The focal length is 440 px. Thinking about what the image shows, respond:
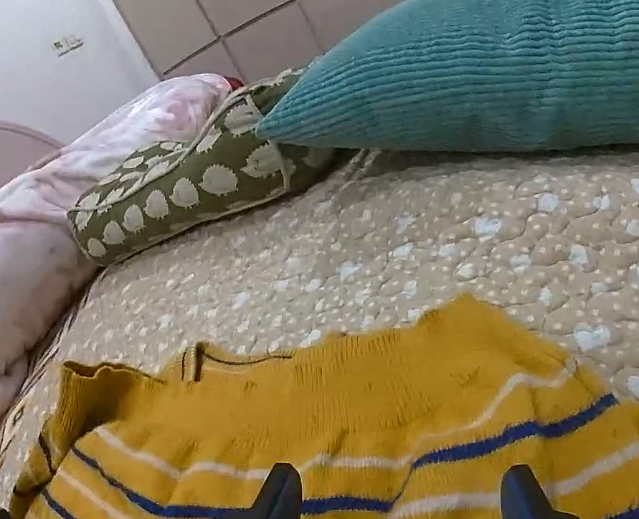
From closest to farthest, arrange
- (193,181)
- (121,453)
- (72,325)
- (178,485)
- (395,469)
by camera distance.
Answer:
(395,469) → (178,485) → (121,453) → (193,181) → (72,325)

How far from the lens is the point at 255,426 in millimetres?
185

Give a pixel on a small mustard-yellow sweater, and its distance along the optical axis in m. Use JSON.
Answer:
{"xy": [408, 481], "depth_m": 0.128}

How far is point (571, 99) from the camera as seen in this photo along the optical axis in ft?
0.757

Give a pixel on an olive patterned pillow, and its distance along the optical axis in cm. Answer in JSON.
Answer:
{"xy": [178, 194], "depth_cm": 44.5}

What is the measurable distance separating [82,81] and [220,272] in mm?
1878

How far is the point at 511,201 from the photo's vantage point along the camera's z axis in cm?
24.3

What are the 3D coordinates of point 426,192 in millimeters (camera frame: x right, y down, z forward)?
(72, -48, 300)

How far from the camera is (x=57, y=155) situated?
0.686 m

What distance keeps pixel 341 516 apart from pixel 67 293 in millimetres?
638

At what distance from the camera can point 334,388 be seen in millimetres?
185

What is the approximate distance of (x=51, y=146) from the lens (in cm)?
149.0

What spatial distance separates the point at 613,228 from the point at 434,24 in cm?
18.5

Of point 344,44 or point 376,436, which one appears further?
point 344,44

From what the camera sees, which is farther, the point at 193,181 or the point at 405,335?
the point at 193,181

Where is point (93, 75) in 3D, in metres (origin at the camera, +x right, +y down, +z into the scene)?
(-1.083, -0.914, 1.767)

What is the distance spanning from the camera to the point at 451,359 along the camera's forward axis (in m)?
0.168

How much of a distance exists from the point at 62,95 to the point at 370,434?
203.8 cm

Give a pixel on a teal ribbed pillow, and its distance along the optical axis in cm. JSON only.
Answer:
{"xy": [551, 58], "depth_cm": 22.7}

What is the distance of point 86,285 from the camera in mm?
660
